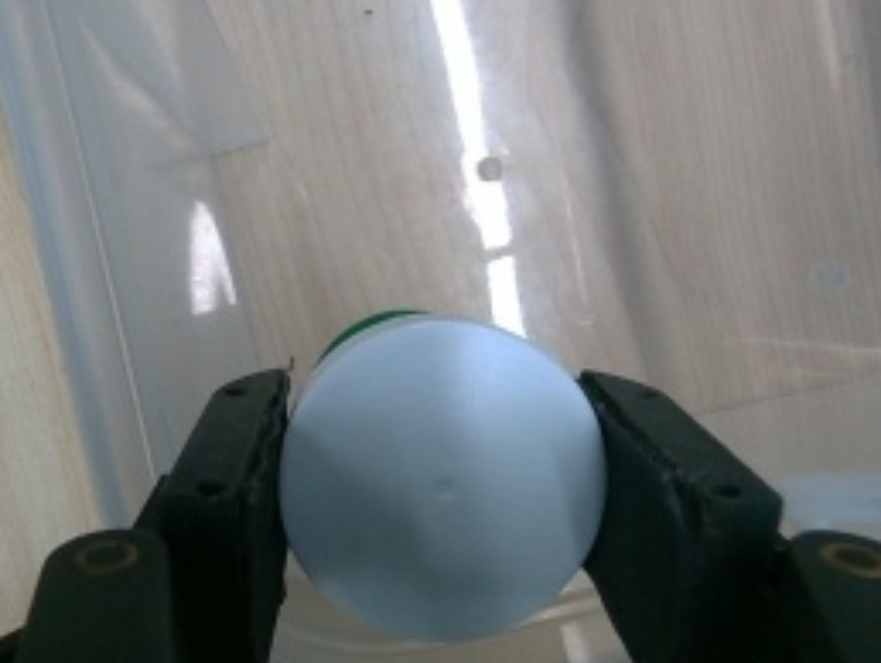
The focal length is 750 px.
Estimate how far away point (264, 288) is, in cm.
18.7
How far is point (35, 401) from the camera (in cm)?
19.0
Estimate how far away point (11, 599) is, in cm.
19.4
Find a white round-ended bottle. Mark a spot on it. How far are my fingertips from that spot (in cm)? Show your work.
Where the fingertips would meet: at (426, 425), depth ≈ 11.2 cm
White round-ended bottle: at (438, 476), depth ≈ 8.6 cm
Ahead = object depth - fingertip depth = 8.6 - 11.2 = -2.6 cm
Right of the fingertips ≈ -0.1 cm
Down from the fingertips ≈ 0.4 cm
Distance = √(ahead² + right² + down²) = √((-2.6)² + (-0.1)² + 0.4²) = 2.6 cm
